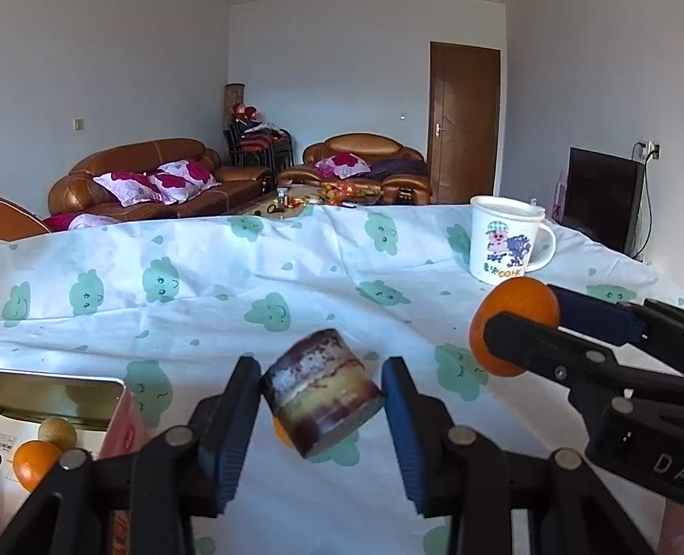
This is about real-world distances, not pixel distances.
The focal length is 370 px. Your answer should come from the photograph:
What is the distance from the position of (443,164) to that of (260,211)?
2.968m

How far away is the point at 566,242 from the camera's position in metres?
0.441

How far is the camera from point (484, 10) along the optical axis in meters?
3.340

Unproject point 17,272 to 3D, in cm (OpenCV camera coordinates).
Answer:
(-38.2, -0.5, 30.4)

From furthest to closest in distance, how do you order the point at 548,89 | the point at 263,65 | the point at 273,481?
the point at 263,65, the point at 548,89, the point at 273,481

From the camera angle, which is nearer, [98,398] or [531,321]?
[531,321]

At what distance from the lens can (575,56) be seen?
1.952 metres

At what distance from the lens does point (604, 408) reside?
0.243ft

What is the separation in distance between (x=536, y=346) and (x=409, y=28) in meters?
4.697

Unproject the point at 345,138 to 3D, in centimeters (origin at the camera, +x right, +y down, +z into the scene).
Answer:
(4.9, -156.5, 391.1)

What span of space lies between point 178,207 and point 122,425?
2.505 m

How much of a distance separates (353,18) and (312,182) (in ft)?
7.625

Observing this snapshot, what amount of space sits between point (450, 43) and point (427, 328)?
4.532 metres

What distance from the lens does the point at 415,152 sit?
12.816 feet

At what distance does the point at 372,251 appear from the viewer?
461mm

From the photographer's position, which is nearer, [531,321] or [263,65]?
[531,321]

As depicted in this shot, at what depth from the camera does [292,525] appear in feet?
0.492

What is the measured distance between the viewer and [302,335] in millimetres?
312

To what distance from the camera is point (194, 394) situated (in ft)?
0.765

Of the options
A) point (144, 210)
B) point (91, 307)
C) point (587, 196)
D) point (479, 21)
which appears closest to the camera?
point (91, 307)

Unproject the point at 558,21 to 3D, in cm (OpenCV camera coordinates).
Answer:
(183.5, -210.0, 205.7)

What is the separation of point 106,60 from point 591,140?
150.15 inches
